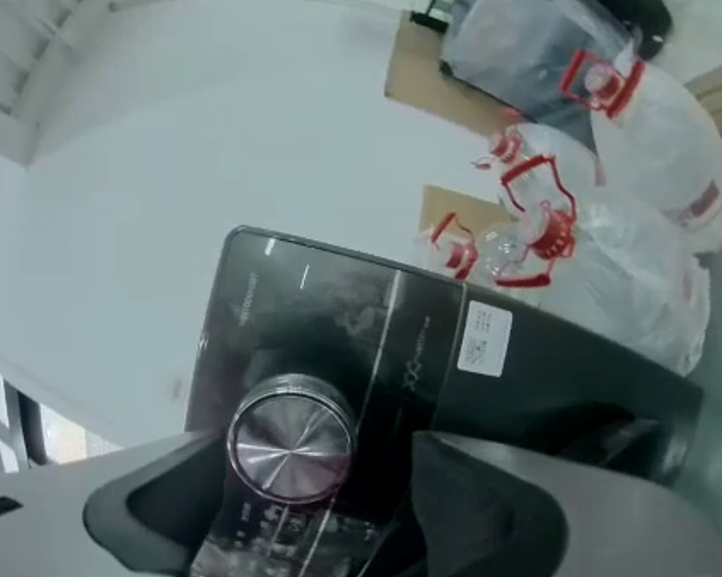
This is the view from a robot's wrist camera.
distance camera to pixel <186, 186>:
0.80m
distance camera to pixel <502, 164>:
0.64m
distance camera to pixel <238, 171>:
0.84m
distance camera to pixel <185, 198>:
0.80m
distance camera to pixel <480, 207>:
0.97m
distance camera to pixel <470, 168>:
1.04m
